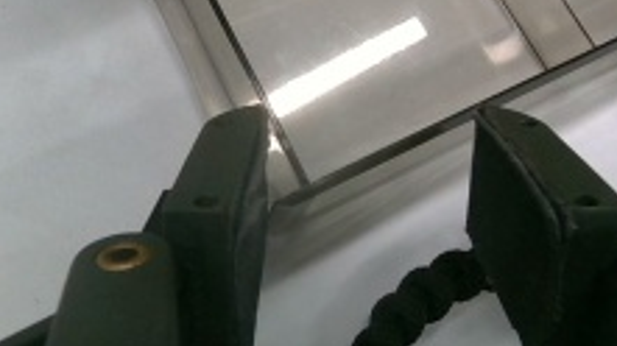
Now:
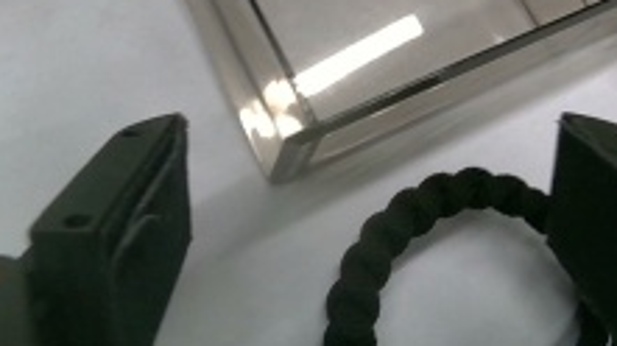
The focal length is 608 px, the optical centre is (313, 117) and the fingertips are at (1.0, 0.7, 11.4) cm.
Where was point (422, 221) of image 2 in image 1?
[436, 307]
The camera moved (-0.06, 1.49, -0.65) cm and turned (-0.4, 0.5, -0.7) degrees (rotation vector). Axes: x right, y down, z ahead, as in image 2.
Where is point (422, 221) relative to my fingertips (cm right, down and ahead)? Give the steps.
Match in image 1: (436, 307)
Lens distortion: small
Without the rotation = (436, 307) rotated by (0.4, -0.5, 0.7) degrees = (428, 303)
Parallax in y = 303 - 221 = 82 px
Pixels from centre = 303 - 117 = 186 px
Depth = (focal length * move down - pixels from centre * move ahead) / parallax = (608 * 1.49 - 186 * (-0.65)) / 82 = (905.92 - (-120.9)) / 82 = 1026.82 / 82 = 12.5 cm
Right of the camera = (x - centre x) * depth / focal length = (422 - 313) * 12.5 / 608 = 2.2 cm
Down from the camera = (y - centre y) * depth / focal length = (221 - 117) * 12.5 / 608 = 2.1 cm
From the fingertips = (right, down, depth) - fingertips = (2.2, 2.1, 12.5) - (1.0, 0.7, 11.4) = (1.2, 1.4, 1.1) cm
Between the fingers? maybe
